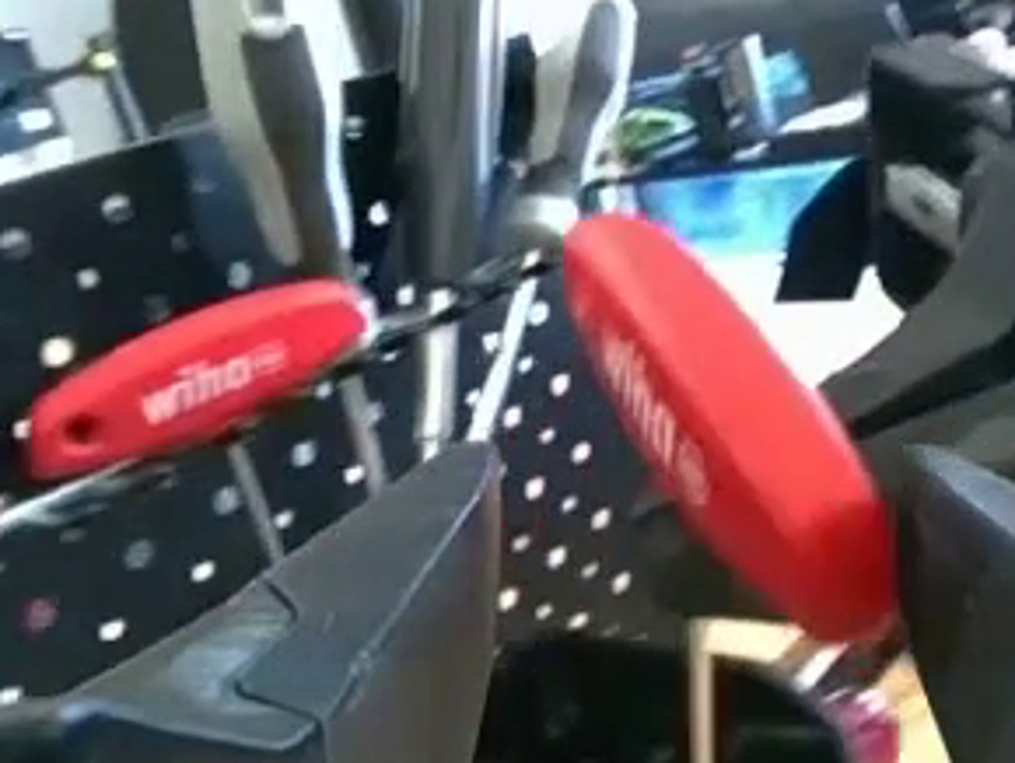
Operator: real length of the red handle near <232, 358>?
1) 7.6 cm
2) 2.1 cm
3) 4.0 cm
4) 14.4 cm
Robot: 1)
Operator: Please work out how wide the red handle near <232, 358> is.
1) 2.7 cm
2) 1.5 cm
Robot: 1)
Operator: Camera-to-red handle near <232, 358> range?
1) 47.2 cm
2) 24.4 cm
Robot: 2)
